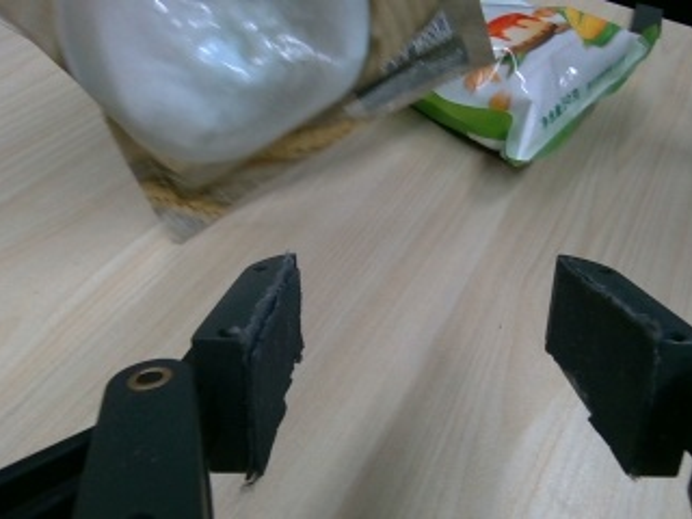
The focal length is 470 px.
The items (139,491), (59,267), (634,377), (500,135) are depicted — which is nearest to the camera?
(139,491)

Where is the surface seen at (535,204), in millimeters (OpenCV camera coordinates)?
(89, -26, 213)

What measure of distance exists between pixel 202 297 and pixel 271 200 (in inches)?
2.17

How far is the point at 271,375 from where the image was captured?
8.0 centimetres

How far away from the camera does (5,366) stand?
0.166 m

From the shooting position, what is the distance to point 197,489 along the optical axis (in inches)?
1.96

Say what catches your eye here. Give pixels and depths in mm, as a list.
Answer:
- pouch (541, 74): 206 mm

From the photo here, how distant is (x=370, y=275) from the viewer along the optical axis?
0.619ft

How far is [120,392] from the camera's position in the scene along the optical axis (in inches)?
2.58

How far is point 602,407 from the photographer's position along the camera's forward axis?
0.264ft

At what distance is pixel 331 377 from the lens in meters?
0.163

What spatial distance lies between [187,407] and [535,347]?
5.58 inches

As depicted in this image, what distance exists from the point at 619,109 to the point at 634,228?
0.315ft

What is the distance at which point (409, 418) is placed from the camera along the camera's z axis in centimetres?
15.4

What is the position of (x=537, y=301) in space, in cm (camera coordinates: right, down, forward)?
(7.7, 1.7, 18.2)

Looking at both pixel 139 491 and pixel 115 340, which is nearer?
pixel 139 491

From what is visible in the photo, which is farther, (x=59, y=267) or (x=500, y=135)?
(x=500, y=135)

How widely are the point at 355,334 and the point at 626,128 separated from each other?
199mm
